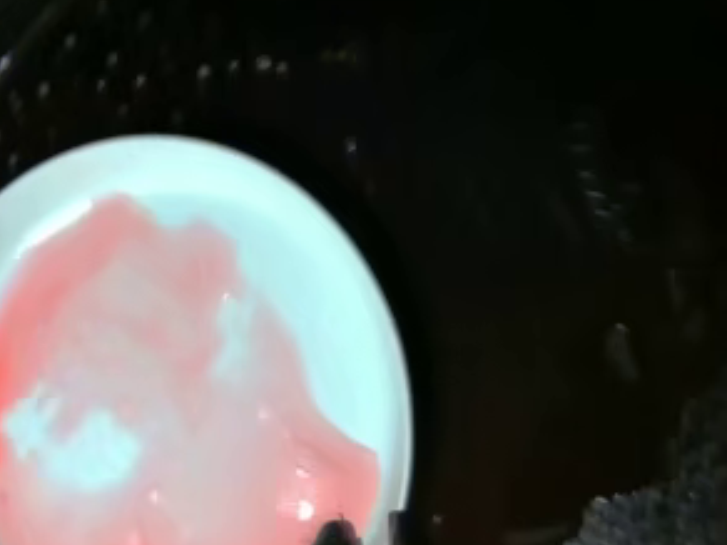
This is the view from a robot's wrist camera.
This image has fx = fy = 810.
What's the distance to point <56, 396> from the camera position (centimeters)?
28.2 centimeters or so.
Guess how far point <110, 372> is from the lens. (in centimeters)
27.8 centimeters.
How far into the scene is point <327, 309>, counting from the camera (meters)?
It's roughly 0.257 meters from the lens.
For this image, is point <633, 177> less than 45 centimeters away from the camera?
Yes.
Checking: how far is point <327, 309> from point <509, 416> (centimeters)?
6.5 centimeters or so.
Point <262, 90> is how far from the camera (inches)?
Looks like 10.8 inches.
